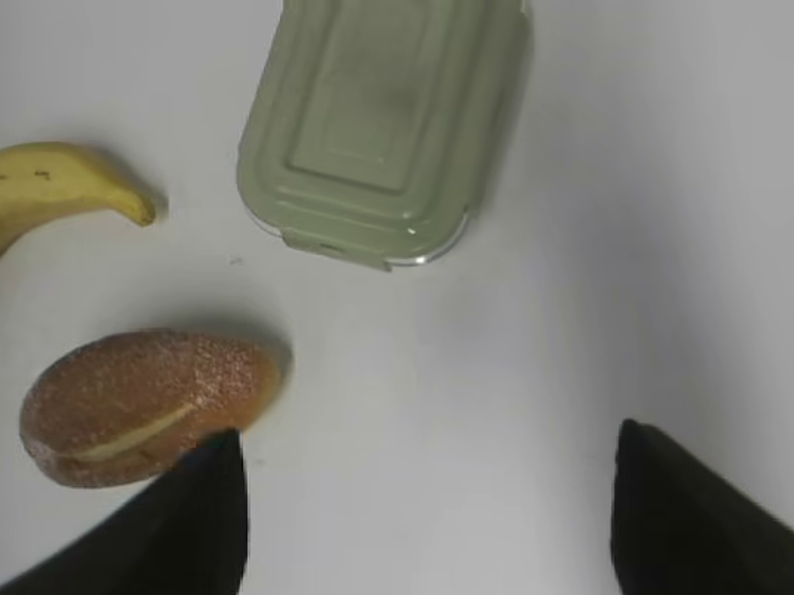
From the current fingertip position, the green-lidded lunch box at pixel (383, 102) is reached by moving 1 cm to the left, 3 cm up and 21 cm forward.
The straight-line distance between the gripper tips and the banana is 31 cm.
